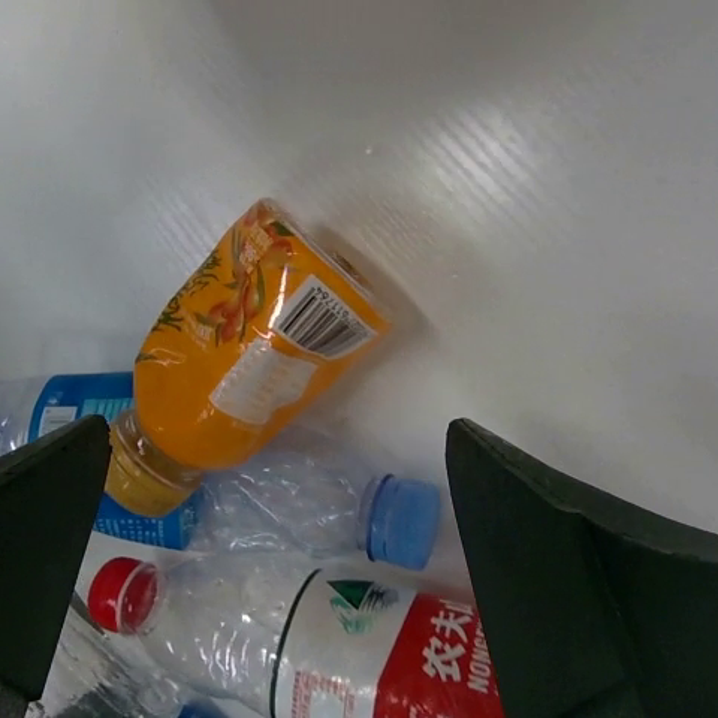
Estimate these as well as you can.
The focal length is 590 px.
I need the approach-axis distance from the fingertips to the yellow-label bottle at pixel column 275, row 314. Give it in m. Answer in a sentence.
Projected onto the approach axis, the distance from the fingertips to the yellow-label bottle at pixel column 275, row 314 comes to 0.042 m.
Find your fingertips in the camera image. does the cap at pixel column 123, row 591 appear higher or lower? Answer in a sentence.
In the camera image, the cap at pixel column 123, row 591 appears lower than the fingertips.
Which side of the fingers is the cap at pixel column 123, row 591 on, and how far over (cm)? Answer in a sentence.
I need to move sideways to line up with the cap at pixel column 123, row 591, and the move is 7.1 cm left.
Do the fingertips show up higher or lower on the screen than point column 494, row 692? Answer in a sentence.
The fingertips are higher in the image.
